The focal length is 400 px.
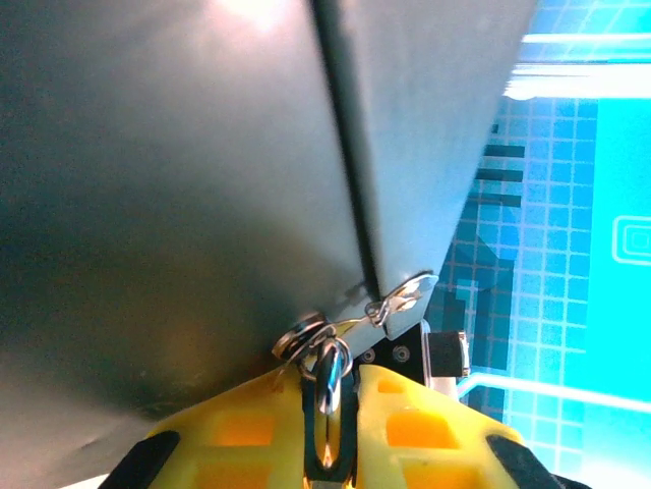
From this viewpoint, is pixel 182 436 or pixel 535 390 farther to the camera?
pixel 535 390

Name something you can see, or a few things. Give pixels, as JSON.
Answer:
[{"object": "silver hasp", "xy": [407, 295]}]

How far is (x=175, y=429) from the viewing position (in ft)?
0.208

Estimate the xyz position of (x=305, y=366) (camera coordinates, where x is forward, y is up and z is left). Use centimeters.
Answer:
(8.4, -2.6, 0.4)

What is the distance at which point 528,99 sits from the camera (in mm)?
674

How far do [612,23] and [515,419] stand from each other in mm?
588

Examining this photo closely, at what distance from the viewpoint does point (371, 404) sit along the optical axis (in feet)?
0.234

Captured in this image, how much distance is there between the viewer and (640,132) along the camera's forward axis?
628 mm

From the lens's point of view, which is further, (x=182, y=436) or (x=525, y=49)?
(x=525, y=49)

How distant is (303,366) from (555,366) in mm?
648

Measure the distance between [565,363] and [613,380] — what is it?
0.068m

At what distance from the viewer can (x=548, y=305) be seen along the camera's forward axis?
61.7cm

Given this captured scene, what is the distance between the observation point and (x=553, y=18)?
0.556 meters

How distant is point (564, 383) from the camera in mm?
594

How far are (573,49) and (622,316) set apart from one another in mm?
415

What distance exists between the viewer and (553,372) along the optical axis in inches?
23.61

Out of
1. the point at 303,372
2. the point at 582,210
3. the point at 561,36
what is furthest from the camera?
the point at 582,210

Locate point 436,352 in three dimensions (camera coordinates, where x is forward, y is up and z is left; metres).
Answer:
(0.202, -0.056, -0.057)
